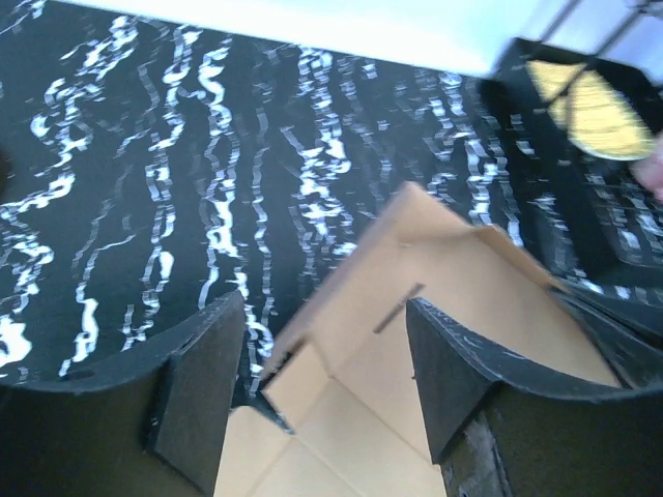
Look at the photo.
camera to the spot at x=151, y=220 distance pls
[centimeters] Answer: Somewhere near 38.7 cm.
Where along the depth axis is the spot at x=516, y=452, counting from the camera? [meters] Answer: Approximately 0.061 m.
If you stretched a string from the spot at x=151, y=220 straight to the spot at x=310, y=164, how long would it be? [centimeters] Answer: My estimate is 18.4 cm.
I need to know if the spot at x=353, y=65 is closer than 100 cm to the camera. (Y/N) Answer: Y
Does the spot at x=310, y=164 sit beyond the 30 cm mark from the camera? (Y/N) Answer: Y
